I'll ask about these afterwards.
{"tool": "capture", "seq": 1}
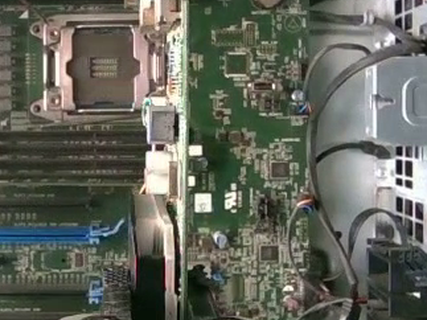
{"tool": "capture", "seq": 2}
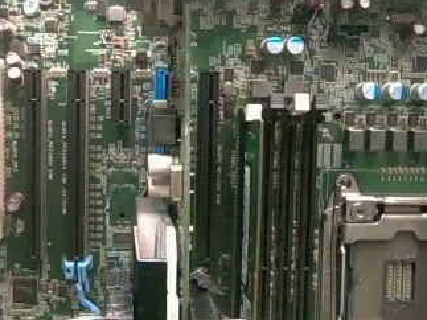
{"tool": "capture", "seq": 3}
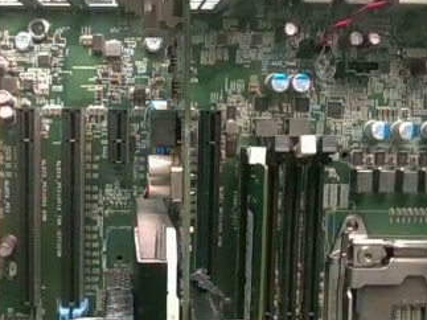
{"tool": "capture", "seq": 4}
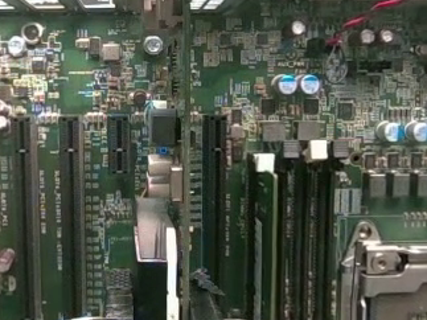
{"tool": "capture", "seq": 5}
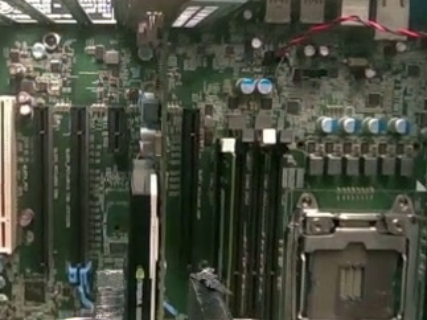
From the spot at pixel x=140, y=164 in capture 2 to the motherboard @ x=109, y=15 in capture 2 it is seven centimetres.
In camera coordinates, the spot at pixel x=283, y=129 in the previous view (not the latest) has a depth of twenty-three centimetres.
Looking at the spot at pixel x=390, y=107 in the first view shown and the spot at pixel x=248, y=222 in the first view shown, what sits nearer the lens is the spot at pixel x=390, y=107 in the first view shown.
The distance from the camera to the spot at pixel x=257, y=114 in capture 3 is twenty-four centimetres.
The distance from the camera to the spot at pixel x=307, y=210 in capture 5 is thirty-one centimetres.
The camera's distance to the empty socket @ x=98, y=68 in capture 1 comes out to thirty-five centimetres.
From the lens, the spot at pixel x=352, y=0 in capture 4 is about twenty-two centimetres away.
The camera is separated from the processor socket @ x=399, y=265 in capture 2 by twenty-seven centimetres.
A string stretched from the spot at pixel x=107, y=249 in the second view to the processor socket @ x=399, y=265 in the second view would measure fourteen centimetres.
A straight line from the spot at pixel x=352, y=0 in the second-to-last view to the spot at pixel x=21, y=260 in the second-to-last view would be eighteen centimetres long.
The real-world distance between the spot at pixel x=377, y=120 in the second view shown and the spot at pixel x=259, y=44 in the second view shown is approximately seven centimetres.
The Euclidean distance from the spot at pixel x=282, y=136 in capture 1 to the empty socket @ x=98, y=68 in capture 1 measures fourteen centimetres.
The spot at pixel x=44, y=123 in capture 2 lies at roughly twenty-four centimetres from the camera.
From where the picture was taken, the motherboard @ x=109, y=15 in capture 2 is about twenty-four centimetres away.
